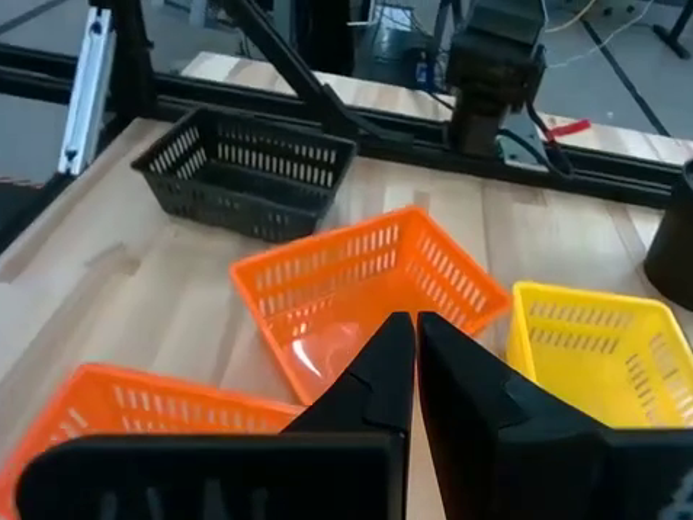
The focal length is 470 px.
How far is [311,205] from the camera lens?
434mm

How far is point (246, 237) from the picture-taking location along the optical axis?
0.403m

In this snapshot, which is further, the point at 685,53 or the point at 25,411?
the point at 685,53

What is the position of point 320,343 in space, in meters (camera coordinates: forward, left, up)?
(0.333, 0.018, -0.058)

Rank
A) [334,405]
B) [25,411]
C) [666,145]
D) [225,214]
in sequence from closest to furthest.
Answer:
[334,405] < [25,411] < [225,214] < [666,145]

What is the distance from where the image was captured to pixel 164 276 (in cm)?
36.4

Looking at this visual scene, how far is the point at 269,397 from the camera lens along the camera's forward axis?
30.2 cm

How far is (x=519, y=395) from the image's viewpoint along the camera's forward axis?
66mm

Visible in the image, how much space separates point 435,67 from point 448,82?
68.23 inches

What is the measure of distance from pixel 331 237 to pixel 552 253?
0.731ft

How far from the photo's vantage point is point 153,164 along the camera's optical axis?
386 mm

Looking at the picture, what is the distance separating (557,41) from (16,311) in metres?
3.871

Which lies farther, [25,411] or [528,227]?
[528,227]

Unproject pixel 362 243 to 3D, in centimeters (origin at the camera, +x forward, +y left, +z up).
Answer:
(35.0, -1.2, 1.2)

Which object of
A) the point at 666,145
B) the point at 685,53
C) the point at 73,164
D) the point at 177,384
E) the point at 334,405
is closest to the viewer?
the point at 334,405

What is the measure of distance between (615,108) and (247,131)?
2889mm

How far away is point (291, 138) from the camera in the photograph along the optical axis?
43.4 centimetres

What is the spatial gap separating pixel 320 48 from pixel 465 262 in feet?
4.718

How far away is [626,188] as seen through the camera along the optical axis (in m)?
0.487

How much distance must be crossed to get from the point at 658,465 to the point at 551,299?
1.001 ft

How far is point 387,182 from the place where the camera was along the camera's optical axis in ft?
1.577

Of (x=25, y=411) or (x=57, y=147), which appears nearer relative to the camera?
(x=25, y=411)

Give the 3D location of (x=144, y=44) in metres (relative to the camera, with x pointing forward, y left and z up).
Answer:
(0.474, 0.195, 0.210)
